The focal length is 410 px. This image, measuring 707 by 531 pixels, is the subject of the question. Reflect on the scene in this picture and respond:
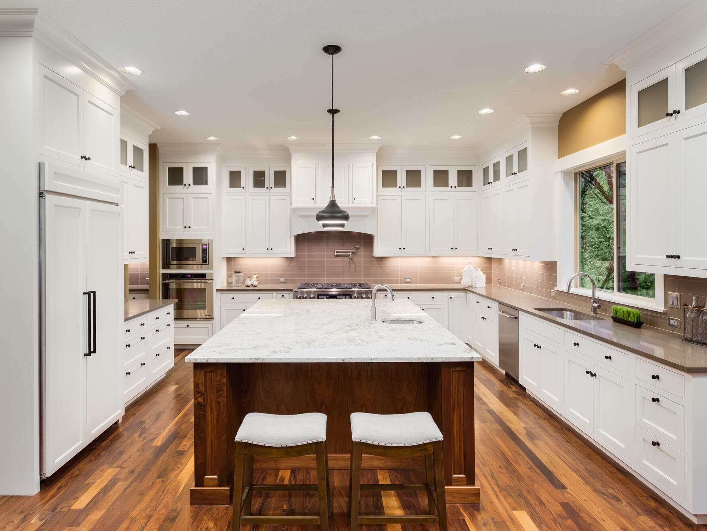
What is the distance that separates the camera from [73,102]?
2.72 m

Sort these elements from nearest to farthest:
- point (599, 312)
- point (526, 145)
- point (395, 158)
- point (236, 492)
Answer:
point (236, 492) → point (599, 312) → point (526, 145) → point (395, 158)

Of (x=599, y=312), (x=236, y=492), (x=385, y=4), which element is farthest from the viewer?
(x=599, y=312)

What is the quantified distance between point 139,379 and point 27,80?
2.60m

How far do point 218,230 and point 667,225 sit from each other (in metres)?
4.90

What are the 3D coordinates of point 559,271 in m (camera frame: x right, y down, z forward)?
(2.14, 0.06, 4.28)

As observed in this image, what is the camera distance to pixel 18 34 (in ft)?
7.57

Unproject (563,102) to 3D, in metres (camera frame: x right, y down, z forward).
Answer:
(1.98, -1.54, 3.88)

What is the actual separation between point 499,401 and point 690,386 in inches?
76.3

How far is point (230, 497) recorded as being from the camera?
2272 millimetres

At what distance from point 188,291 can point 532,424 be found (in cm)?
441

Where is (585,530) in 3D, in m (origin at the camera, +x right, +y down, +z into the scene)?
(1.16, 1.33, 2.07)

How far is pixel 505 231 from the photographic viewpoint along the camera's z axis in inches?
198

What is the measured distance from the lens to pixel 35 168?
91.1 inches

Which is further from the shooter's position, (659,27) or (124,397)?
(124,397)

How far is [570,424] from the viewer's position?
324 cm

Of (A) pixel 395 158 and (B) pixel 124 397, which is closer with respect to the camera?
(B) pixel 124 397

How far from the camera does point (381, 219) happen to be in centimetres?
588

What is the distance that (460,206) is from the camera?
5.93 metres

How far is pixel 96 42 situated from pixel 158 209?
3.07 m

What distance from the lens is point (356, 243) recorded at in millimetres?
6103

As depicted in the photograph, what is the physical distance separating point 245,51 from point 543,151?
10.4ft

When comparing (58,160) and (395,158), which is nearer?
(58,160)
